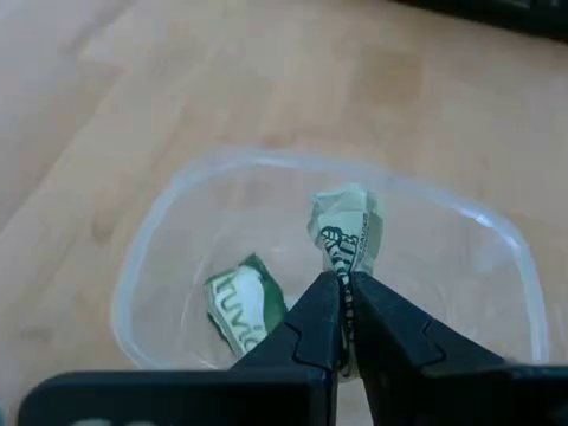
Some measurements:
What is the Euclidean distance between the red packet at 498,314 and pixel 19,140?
I don't see any red packet in this image.
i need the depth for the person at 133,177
I don't see the person anywhere in the frame.
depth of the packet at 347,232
113 mm, roughly.
